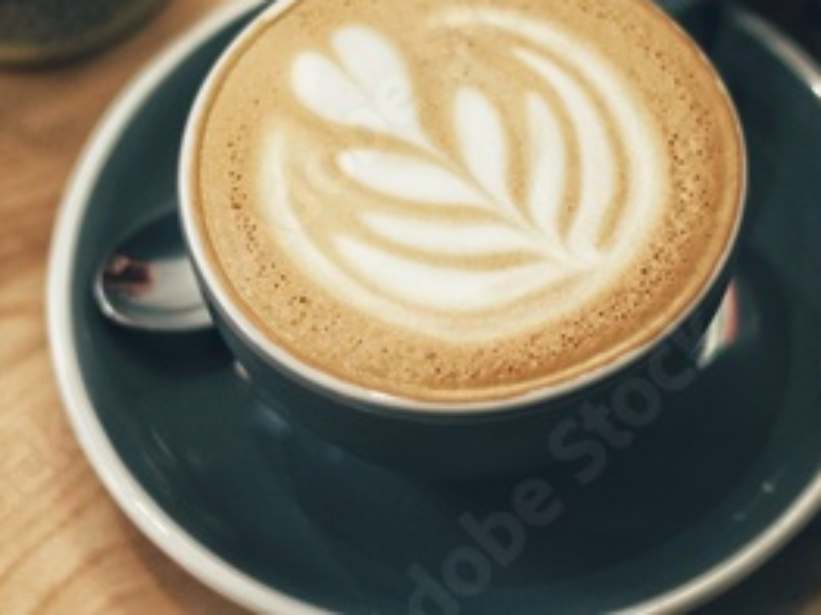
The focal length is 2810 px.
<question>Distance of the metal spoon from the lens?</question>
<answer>496 millimetres</answer>
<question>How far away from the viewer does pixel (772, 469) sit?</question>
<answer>478 millimetres</answer>
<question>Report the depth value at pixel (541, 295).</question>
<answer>459 millimetres</answer>
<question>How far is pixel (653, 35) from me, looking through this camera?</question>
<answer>487 millimetres</answer>
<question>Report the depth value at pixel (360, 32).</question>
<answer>490 millimetres</answer>
